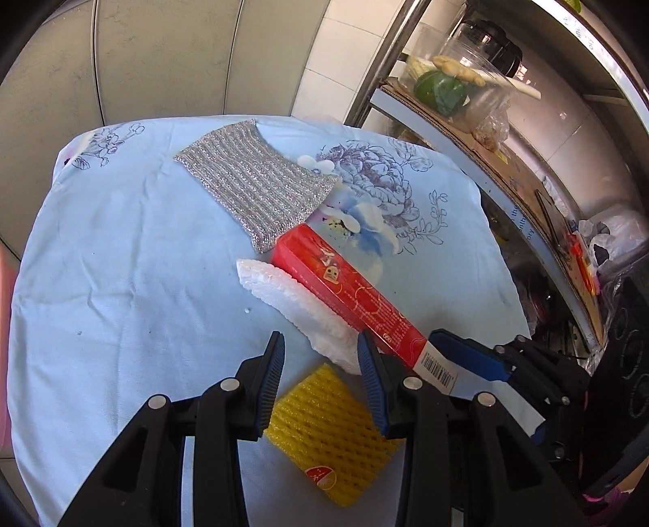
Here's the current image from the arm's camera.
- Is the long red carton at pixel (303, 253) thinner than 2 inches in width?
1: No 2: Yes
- 2
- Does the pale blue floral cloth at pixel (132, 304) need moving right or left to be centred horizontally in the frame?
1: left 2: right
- 2
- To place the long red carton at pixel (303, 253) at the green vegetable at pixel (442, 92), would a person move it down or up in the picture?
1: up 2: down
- 1
